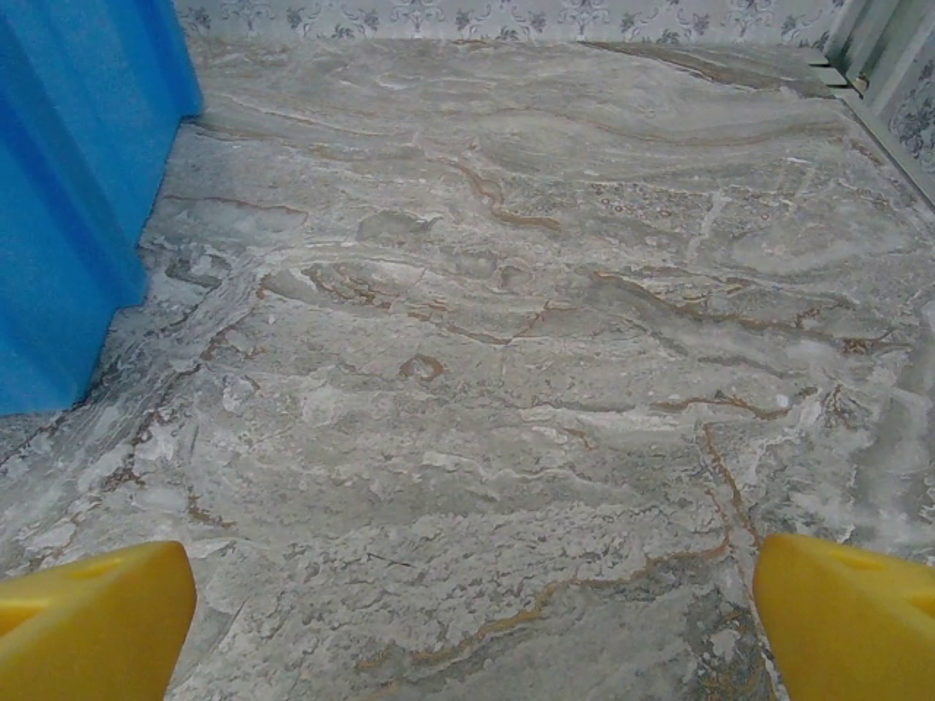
required lateral move for the blue bin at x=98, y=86: Left
gripper-frame up/down to the blue bin: Up: 2.8 in
